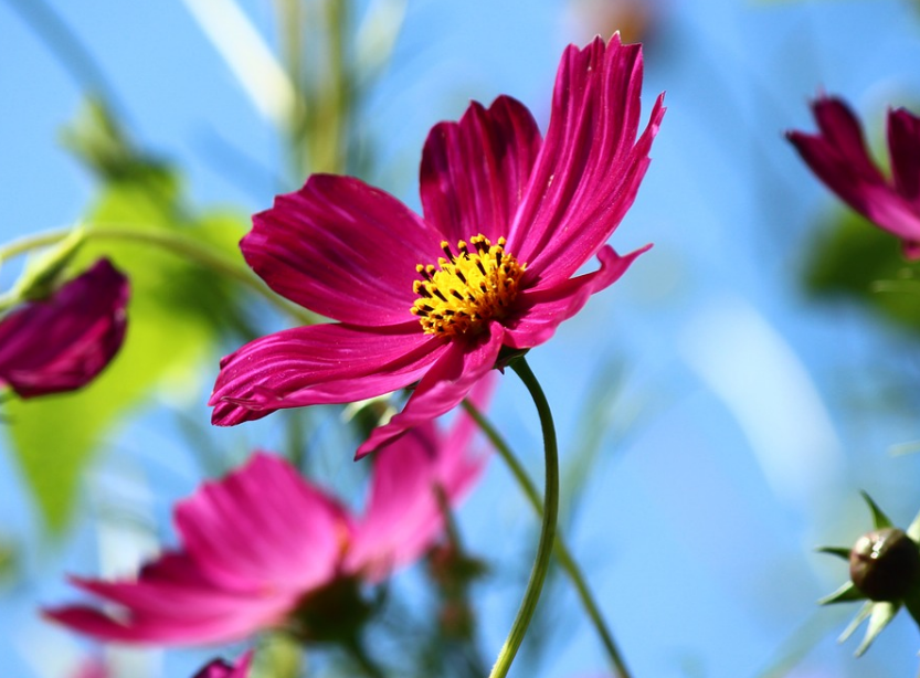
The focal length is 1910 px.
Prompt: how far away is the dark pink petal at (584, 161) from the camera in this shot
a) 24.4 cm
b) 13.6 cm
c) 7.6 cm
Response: a)

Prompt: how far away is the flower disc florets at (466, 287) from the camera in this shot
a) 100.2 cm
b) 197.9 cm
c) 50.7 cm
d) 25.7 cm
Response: d)

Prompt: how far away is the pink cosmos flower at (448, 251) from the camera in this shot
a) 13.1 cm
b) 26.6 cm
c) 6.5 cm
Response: b)

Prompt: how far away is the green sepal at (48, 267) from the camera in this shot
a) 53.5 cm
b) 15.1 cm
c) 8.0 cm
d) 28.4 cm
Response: d)

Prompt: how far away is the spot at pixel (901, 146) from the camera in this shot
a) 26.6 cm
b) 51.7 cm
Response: a)

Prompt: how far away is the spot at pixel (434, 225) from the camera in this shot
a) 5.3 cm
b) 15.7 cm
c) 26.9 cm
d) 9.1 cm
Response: c)

